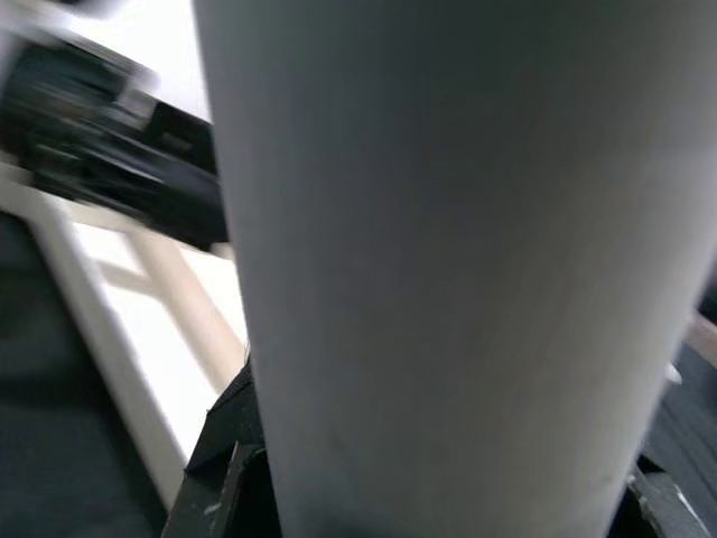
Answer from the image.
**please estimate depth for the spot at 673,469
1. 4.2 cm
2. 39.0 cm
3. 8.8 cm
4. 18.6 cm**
2.

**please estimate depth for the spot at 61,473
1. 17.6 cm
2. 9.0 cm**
1.

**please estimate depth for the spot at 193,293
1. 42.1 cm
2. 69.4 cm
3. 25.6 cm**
3.

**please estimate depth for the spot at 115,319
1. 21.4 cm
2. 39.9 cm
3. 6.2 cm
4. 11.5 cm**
1.

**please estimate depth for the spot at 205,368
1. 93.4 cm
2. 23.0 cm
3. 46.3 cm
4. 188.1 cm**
2.

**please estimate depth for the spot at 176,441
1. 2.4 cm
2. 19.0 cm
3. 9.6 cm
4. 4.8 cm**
2.

